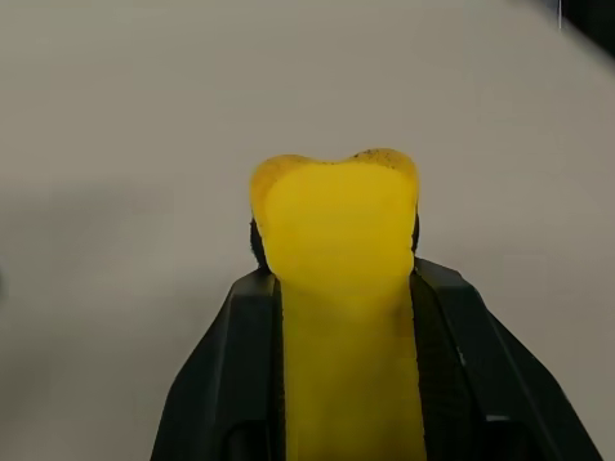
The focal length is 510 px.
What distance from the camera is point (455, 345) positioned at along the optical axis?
7.0cm

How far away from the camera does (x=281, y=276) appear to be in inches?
3.57

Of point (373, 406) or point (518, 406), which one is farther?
point (373, 406)

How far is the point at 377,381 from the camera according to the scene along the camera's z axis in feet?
0.29

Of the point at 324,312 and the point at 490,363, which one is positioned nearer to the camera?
the point at 490,363

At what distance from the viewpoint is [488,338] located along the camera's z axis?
0.233 ft

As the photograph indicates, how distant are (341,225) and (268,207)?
14mm

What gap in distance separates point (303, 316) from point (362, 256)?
0.050 feet

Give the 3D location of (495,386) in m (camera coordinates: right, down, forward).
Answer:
(0.024, 0.020, 0.066)

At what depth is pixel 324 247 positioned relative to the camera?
3.65 inches

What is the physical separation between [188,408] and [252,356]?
11mm

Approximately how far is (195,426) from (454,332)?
37 millimetres

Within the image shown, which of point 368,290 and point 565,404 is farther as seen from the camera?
point 368,290

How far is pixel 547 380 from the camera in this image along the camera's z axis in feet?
0.22

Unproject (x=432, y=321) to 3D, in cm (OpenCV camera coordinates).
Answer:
(1.9, 1.4, 7.9)

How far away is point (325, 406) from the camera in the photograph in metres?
0.09

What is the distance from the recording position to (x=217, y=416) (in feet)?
0.20

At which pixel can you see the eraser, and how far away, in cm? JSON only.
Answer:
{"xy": [339, 310], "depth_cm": 9.0}
